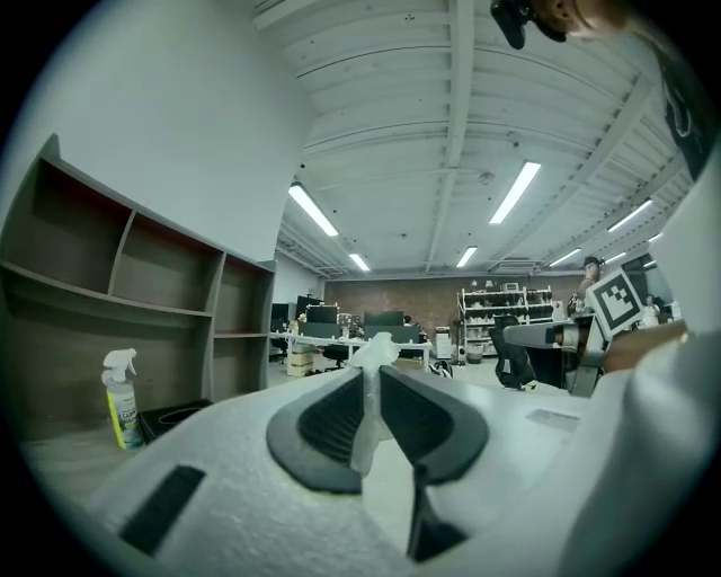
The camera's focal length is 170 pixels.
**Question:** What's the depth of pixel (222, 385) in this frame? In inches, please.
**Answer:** Approx. 20.2 inches.

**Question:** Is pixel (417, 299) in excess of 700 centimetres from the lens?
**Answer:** Nope.

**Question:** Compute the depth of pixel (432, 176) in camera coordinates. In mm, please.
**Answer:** Approx. 1922 millimetres.

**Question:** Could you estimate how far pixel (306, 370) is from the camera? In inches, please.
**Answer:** Approx. 113.3 inches.

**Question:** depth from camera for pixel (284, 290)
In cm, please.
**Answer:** Approx. 427.8 centimetres.

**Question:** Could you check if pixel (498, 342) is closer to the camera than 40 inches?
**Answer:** Nope.

